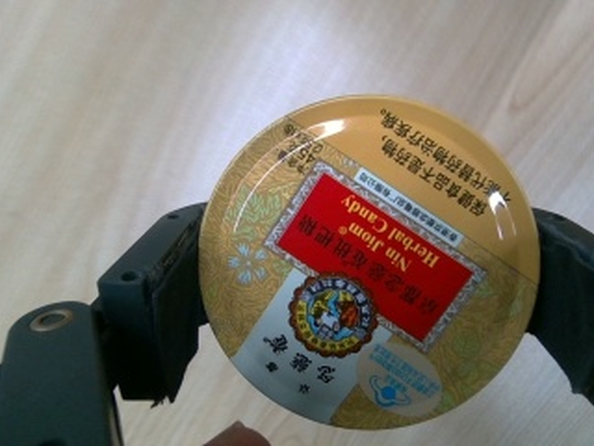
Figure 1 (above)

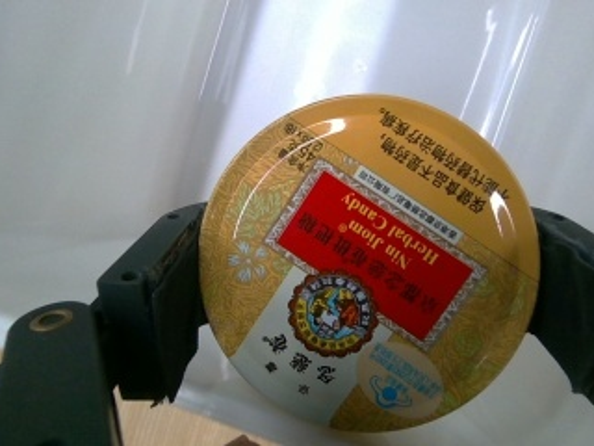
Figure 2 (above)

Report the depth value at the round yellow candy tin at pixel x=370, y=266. 7.6 cm.
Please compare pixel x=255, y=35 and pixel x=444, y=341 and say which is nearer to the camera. Pixel x=444, y=341.
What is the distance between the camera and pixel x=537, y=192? 19.0 cm.
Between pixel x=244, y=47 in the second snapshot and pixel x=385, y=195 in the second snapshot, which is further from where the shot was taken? Pixel x=244, y=47 in the second snapshot.
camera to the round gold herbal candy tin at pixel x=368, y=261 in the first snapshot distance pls 7.5 cm.
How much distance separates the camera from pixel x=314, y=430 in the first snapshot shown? 18.1 cm.
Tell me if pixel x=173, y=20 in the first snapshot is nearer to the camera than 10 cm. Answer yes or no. No.
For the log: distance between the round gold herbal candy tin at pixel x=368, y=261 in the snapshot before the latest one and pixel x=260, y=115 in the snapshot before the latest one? 11.4 cm.
